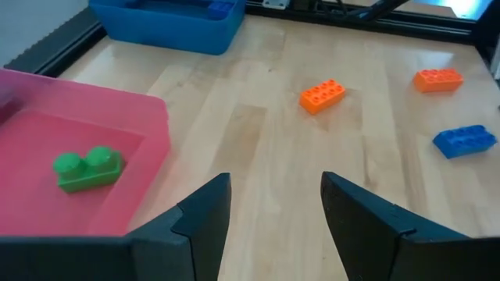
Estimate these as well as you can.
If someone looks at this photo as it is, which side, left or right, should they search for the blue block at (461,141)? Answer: Right
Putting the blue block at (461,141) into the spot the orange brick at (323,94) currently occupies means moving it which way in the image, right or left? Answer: Left
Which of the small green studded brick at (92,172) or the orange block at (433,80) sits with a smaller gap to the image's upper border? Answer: The orange block
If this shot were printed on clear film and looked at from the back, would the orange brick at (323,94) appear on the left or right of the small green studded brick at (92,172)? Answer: Left
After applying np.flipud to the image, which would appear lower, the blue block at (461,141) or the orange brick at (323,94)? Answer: The orange brick
